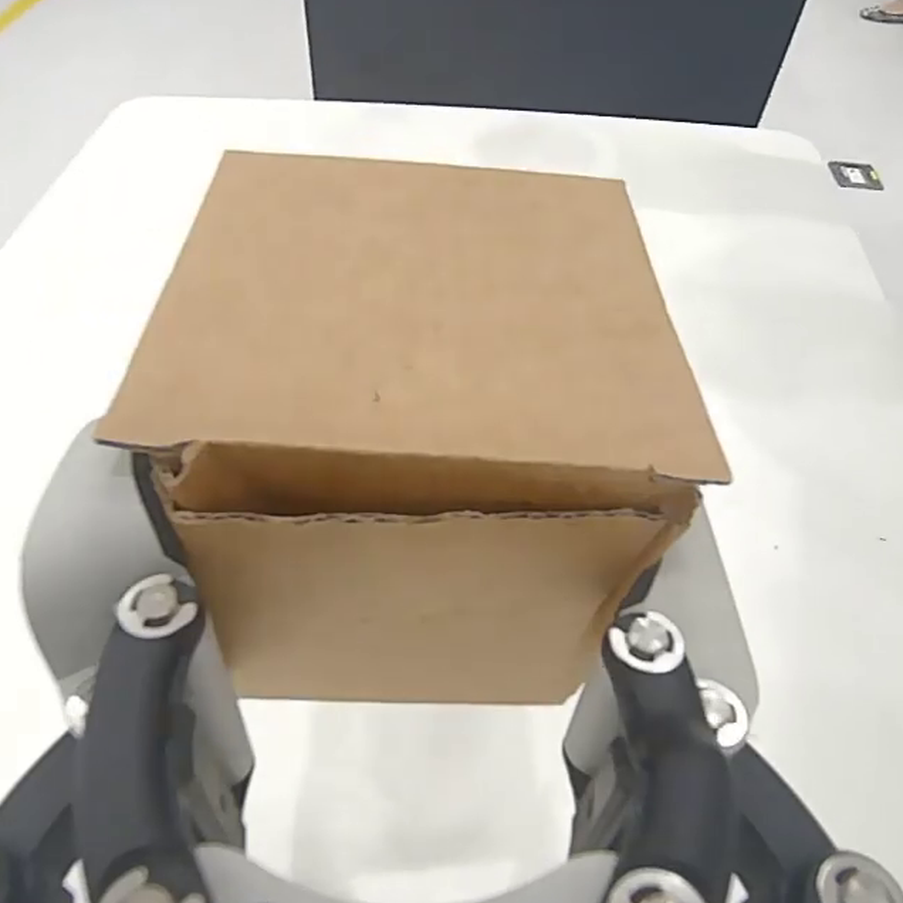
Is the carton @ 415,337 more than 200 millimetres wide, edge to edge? Nope
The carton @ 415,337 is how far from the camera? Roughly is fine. 4 inches from the camera.
